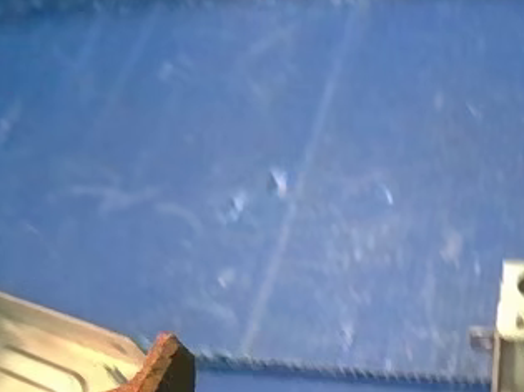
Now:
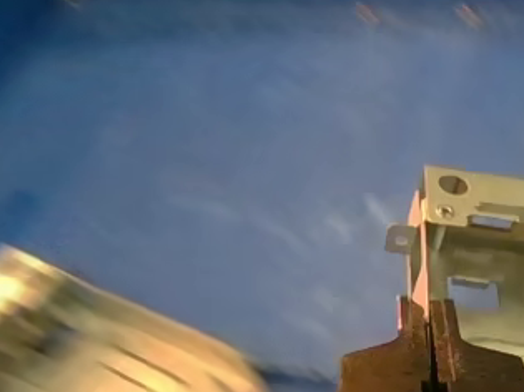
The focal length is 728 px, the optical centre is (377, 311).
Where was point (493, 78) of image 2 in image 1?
[396, 39]
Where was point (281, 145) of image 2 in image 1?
[181, 124]
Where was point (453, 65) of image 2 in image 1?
[355, 29]
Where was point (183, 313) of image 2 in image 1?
[82, 306]
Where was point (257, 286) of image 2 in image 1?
[157, 272]
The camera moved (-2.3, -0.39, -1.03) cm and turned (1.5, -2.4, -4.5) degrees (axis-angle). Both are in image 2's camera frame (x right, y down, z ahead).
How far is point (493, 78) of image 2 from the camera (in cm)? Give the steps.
Match in image 1: (396, 39)
Lens distortion: small
Corrected for the turn = (396, 39) rotated by (-1.5, 2.4, 4.5) degrees = (447, 63)
Disparity in x = 447 - 493 = -46 px
Pixels from centre = 447 - 377 = 70 px
Depth = (focal length × move right - pixels from centre × move ahead) / disparity = (728 × (-2.3) - 70 × (-1.03)) / (-46) = (-1674.4 - (-72.1)) / (-46) = -1602.3 / (-46) = 34.8 cm
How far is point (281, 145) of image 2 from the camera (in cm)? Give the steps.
Match in image 1: (181, 124)
Lens distortion: small
Corrected for the turn = (181, 124) rotated by (-1.5, 2.4, 4.5) degrees = (229, 133)
Disparity in x = 229 - 281 = -52 px
Pixels from centre = 229 - 377 = -148 px
Depth = (focal length × move right - pixels from centre × move ahead) / disparity = (728 × (-2.3) - (-148) × (-1.03)) / (-52) = (-1674.4 - 152.44) / (-52) = -1826.84 / (-52) = 35.1 cm
